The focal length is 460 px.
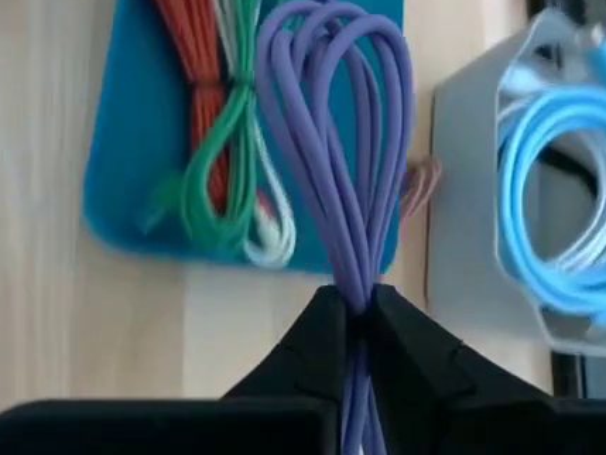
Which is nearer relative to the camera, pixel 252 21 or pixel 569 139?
pixel 252 21

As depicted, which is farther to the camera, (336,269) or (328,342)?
(336,269)

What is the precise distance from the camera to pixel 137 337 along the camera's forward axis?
0.202 meters

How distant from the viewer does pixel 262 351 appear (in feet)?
0.762

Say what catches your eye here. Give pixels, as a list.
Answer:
- purple cable [334,125]

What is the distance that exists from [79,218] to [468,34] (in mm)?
311

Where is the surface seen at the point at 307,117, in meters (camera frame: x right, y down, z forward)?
(0.001, -0.021, 0.089)

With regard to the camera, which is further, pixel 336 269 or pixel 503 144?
pixel 503 144

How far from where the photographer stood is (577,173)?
0.322 metres

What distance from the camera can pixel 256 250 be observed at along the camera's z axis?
0.676ft

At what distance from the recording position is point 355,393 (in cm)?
9.6

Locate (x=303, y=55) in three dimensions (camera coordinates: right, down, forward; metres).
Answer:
(0.000, -0.034, 0.091)

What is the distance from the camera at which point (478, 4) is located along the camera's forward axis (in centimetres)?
36.3

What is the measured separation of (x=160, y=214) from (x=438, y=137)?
7.57 inches

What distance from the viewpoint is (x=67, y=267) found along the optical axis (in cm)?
19.0

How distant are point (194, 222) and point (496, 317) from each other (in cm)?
17.8

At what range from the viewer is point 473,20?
35.7 centimetres

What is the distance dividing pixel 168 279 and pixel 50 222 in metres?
0.055
